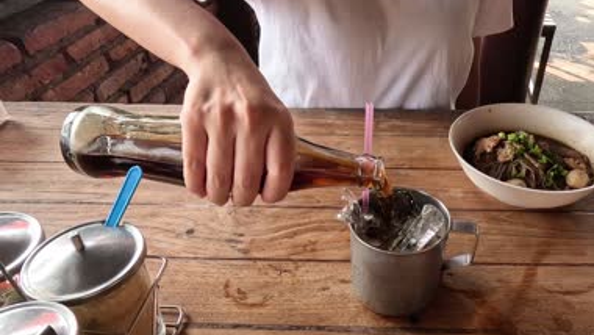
Looking at this photo, what's the depth of the glass bottle at (x=164, y=158)?
a. 41.1 centimetres b. 21.5 centimetres c. 78.4 centimetres d. 11.3 centimetres
a.
From this vantage point, how far off is the bowl of noodle soup at (x=532, y=154)?
a. 36.5 centimetres b. 55.1 centimetres c. 83.0 centimetres
b.
Please tell me the depth of the metal mug at (x=405, y=270) as seen from the camera.
a. 11.3 centimetres b. 40.2 centimetres c. 6.0 centimetres d. 21.3 centimetres
b.
Next, the distance between the metal condiment pot at (x=99, y=287) and the white bowl at (x=541, y=127).
a. 28.4 centimetres b. 63.7 centimetres c. 42.6 centimetres
c.
From this vantage point, how far off is the white bowl at (x=541, y=127)?
a. 120.6 centimetres b. 59.4 centimetres
b.
Depth of the metal condiment pot at (x=99, y=287) from the viewer?
a. 33.9 centimetres b. 55.2 centimetres
a.
Estimate depth: the spot at (x=396, y=331).
a. 82.1 centimetres b. 22.0 centimetres c. 11.4 centimetres d. 42.5 centimetres
d.
Estimate the distance that separates the bowl of noodle soup at (x=532, y=154) and the metal mug at (x=405, y=270).
a. 7.2 centimetres b. 21.2 centimetres c. 36.6 centimetres d. 12.3 centimetres
b.
